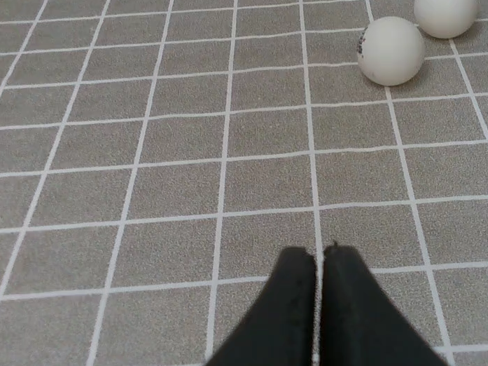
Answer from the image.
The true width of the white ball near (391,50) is 39 millimeters.
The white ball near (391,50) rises 33 millimeters from the table.
